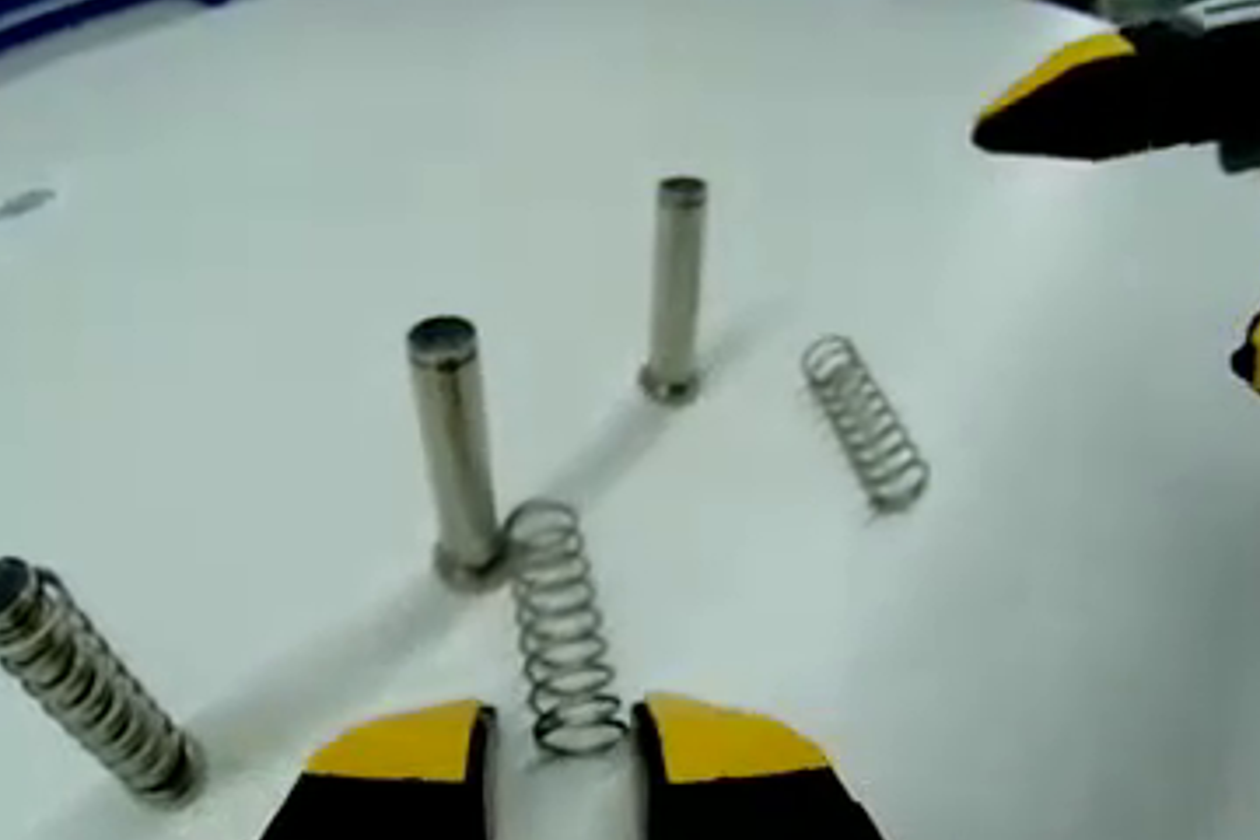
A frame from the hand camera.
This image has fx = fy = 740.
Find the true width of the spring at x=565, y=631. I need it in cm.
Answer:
1.7 centimeters.
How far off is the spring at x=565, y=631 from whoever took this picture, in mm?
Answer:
137 millimeters.
